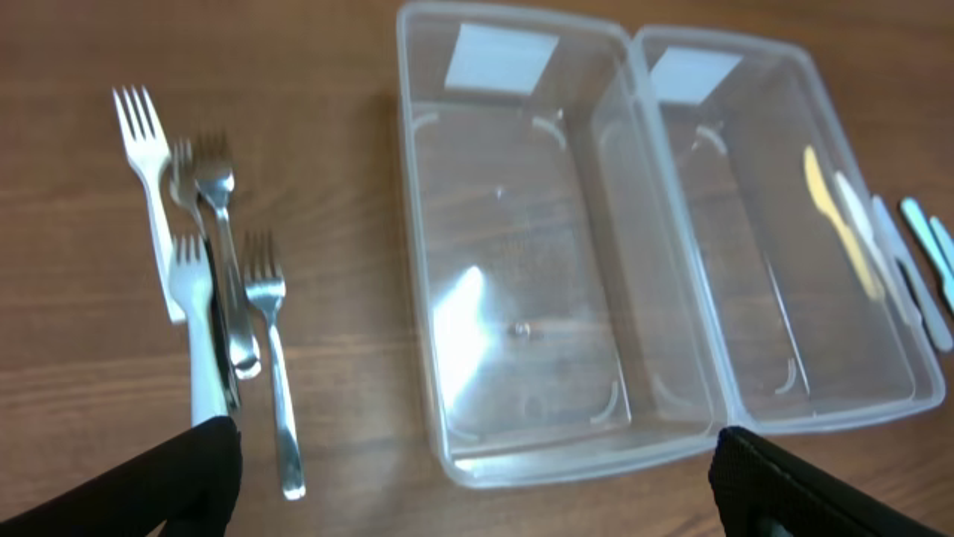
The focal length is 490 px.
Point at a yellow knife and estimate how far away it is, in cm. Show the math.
Location: (820, 193)
Edge pixels: (803, 155), (875, 299)
Span in pixels = √((875 − 803)² + (299 − 155)²) = 161 px
Real span ≈ 14.0 cm
Distance from the camera = focal length × real span / span in pixels = 490 × 14.0 / 161 = 42.6 cm
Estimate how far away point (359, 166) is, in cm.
39.2
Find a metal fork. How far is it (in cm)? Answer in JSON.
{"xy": [210, 169], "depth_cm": 35.0}
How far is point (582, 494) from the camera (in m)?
0.350
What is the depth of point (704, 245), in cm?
45.6
